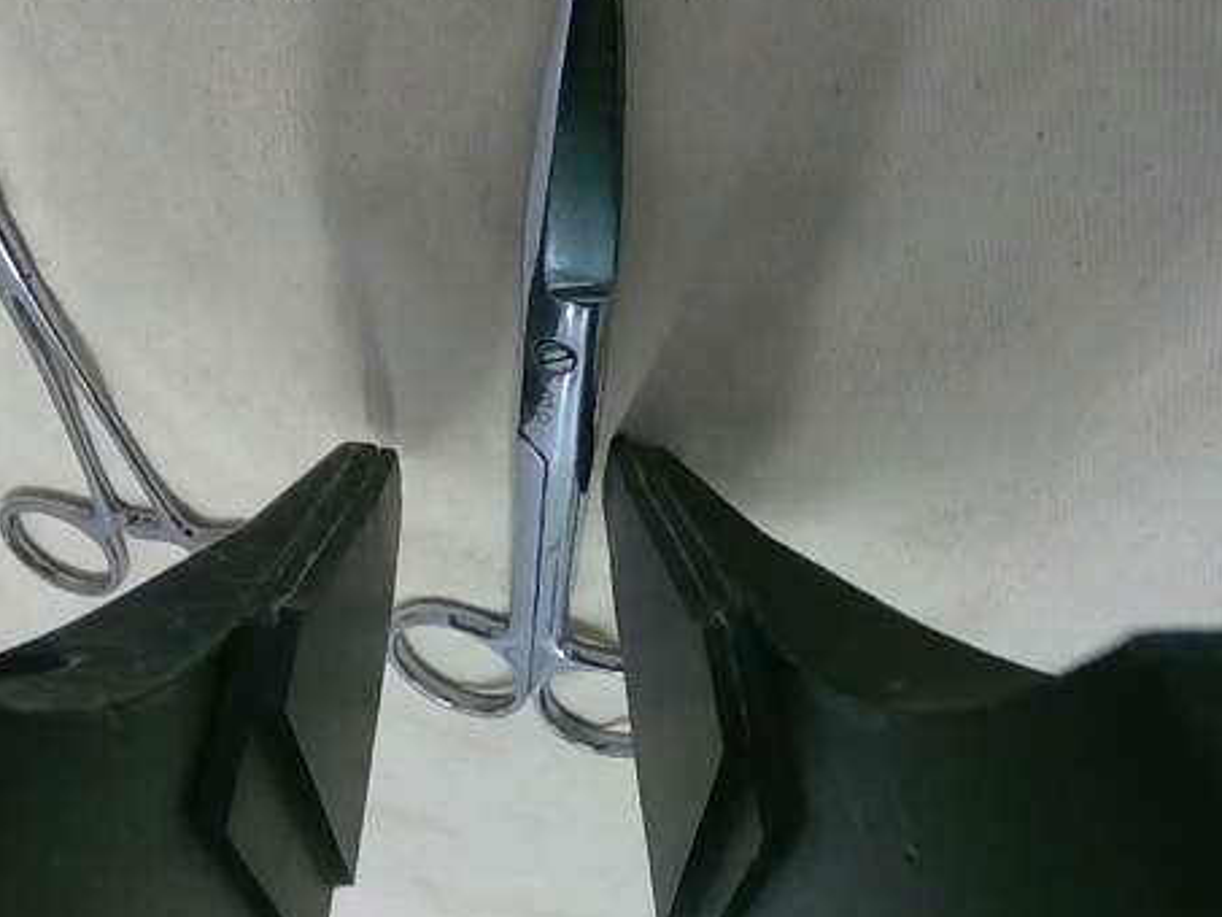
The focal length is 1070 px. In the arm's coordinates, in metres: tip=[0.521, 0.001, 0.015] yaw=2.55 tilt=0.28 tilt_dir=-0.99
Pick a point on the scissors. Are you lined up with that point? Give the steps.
Scissors: pixel (109, 521)
Going straight down, the gripper lands at: (487, 452)
Offset right in the picture ≈ -0.068 m
Offset up in the picture ≈ -0.039 m
Picture right, in the arm's axes = (cos(yaw), sin(yaw)) = (cos(2.55), sin(2.55)) = (-0.830, 0.558)
Picture up, in the arm's axes = (-sin(yaw), cos(yaw)) = (-0.558, -0.830)
Move = offset right × picture right + offset up × picture up = -0.068 × (-0.830, 0.558) + (-0.039) × (-0.558, -0.830) = (0.078, -0.006) m
Target = tip + move = (0.521, 0.001) + (0.078, -0.006) = (0.599, -0.005) m
Length of the move = √(0.078² + (-0.006)²) = 0.078 m
Lined up (within 0.02 m)? 0.078 ≥ 0.02, so no
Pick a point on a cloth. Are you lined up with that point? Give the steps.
Cloth: pixel (1002, 284)
Going straight down, the gripper lands at: (487, 452)
Offset right in the picture ≈ 0.055 m
Offset up in the picture ≈ 0.043 m
Picture right, in the arm's axes = (cos(yaw), sin(yaw)) = (cos(2.55), sin(2.55)) = (-0.830, 0.558)
Picture up, in the arm's axes = (-sin(yaw), cos(yaw)) = (-0.558, -0.830)
Move = offset right × picture right + offset up × picture up = 0.055 × (-0.830, 0.558) + 0.043 × (-0.558, -0.830) = (-0.070, -0.005) m
Target = tip + move = (0.521, 0.001) + (-0.070, -0.005) = (0.451, -0.004) m
Length of the move = √((-0.070)² + (-0.005)²) = 0.070 m
Lined up (within 0.02 m)? 0.070 ≥ 0.02, so no
